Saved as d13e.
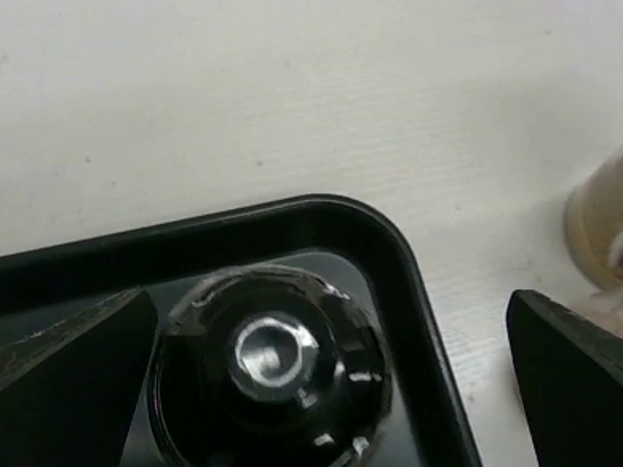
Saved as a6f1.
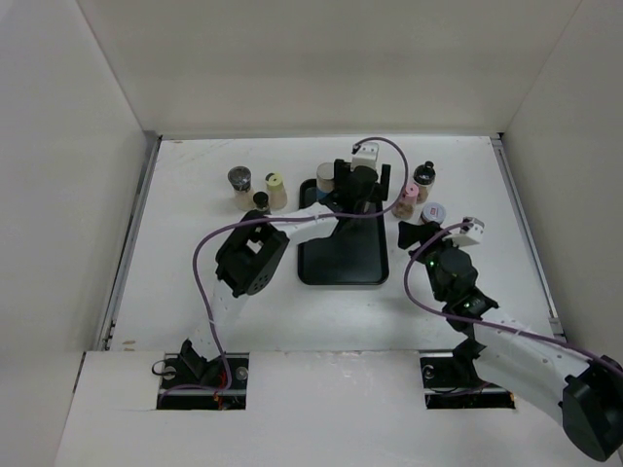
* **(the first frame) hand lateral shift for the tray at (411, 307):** 3.0cm to the right
